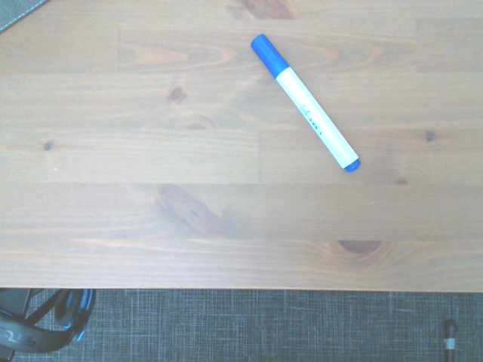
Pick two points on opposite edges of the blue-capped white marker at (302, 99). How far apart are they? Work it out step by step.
Real size ≈ 13.3 cm
Opposite edges: (256, 37), (355, 169)
Size in the image = √((355 − 256)² + (169 − 37)²) = 165 px
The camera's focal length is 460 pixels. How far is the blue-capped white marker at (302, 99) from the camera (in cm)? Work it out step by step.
Distance from the camera = focal length × real size / size in the image = 460 × 13.3 / 165 = 37.1 cm
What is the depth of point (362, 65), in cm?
37.9
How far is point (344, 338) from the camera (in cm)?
109.0
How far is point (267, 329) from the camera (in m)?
1.097
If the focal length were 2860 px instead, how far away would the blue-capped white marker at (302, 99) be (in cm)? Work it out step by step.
Distance from the camera = focal length × real size / size in the image = 2860 × 13.3 / 165 = 230.5 cm
